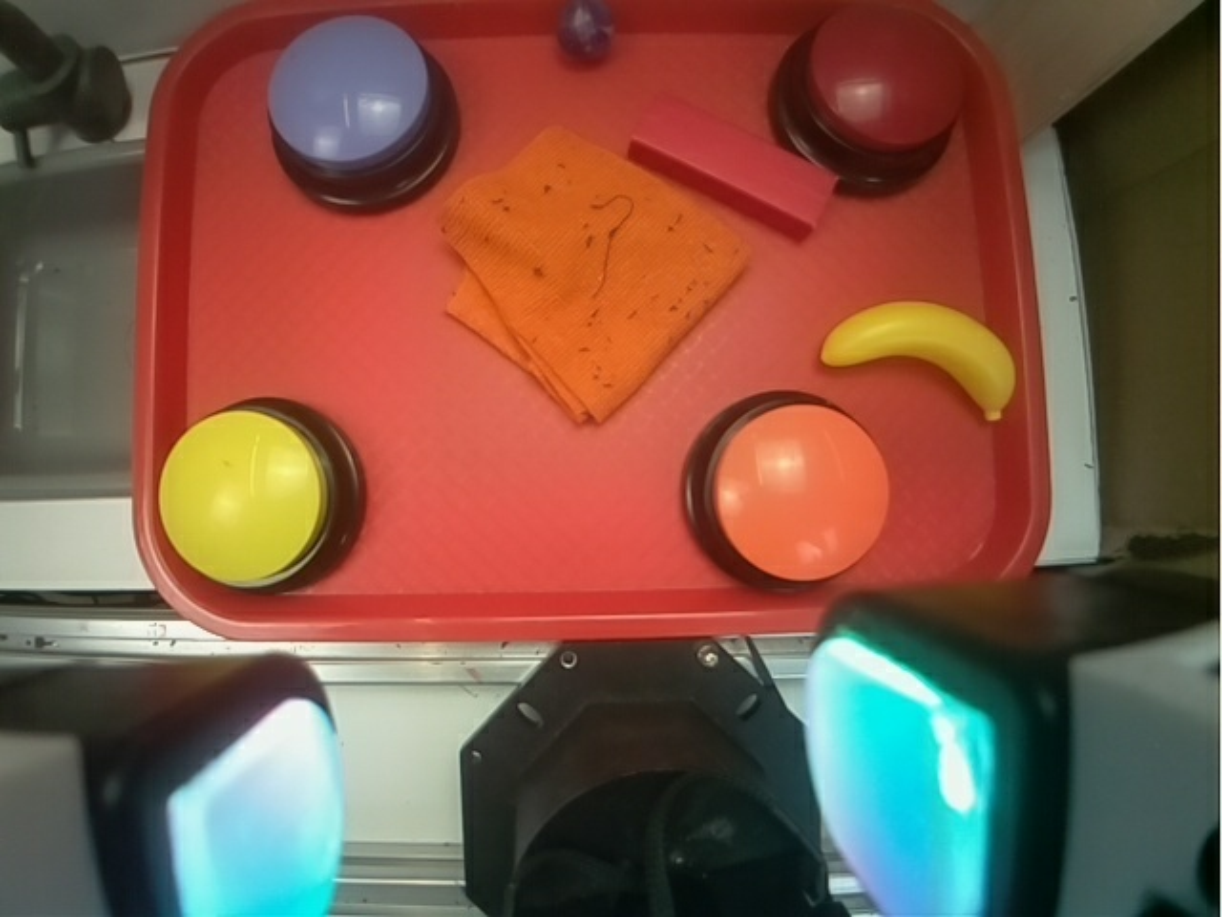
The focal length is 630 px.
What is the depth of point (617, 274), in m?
0.278
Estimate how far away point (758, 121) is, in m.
0.300
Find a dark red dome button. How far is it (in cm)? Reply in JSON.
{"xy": [883, 86], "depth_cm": 26.3}
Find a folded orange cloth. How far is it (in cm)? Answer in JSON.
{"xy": [594, 270], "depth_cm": 27.7}
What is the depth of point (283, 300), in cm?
28.9
